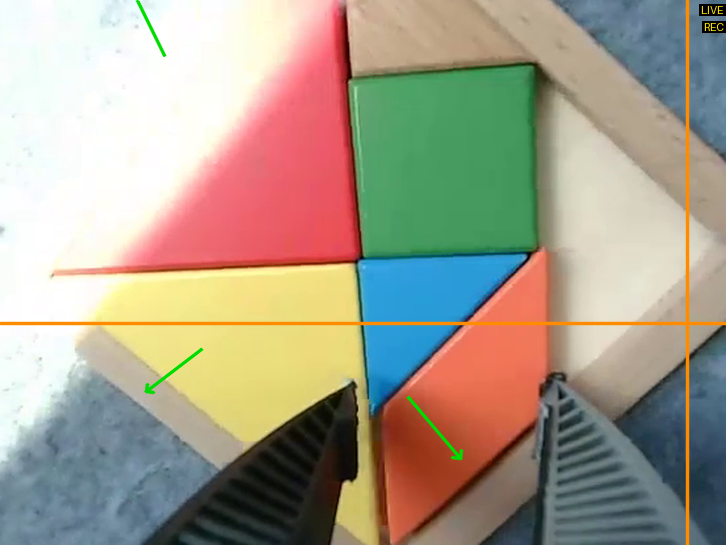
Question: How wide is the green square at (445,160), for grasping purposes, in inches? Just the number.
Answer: 1.4

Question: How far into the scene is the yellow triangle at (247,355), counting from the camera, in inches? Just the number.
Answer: 5.3

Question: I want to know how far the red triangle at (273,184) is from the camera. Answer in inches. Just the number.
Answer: 4.8

